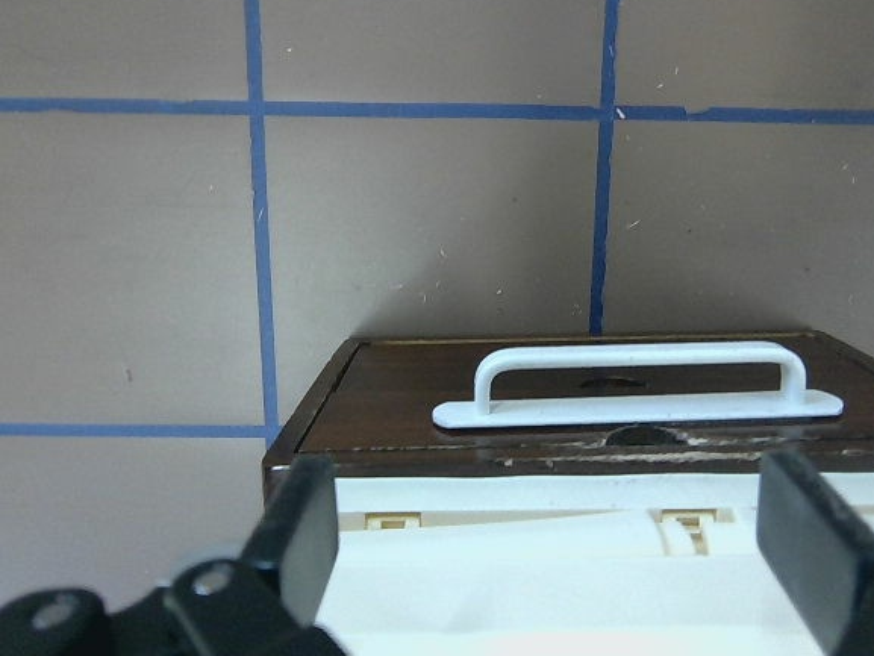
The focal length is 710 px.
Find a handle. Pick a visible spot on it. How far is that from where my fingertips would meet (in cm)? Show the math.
Where the fingertips would meet: pixel (547, 462), depth ≈ 15.9 cm
Handle: pixel (789, 402), depth ≈ 35.5 cm
Ahead = object depth - fingertip depth = 35.5 - 15.9 = 19.6 cm
Right of the fingertips ≈ 13.6 cm
Down from the fingertips ≈ 1.7 cm
Distance = √(ahead² + right² + down²) = √(19.6² + 13.6² + 1.7²) = 23.9 cm
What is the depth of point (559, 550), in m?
0.270
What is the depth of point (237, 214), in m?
0.496
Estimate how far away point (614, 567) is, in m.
0.263
